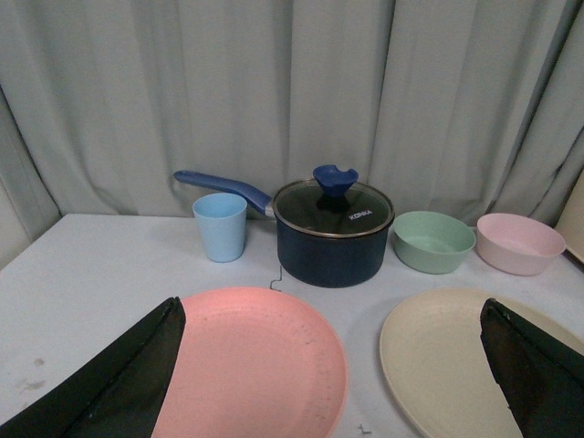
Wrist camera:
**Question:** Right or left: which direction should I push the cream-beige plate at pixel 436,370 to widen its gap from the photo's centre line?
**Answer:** right

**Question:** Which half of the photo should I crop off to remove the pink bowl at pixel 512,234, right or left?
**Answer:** right

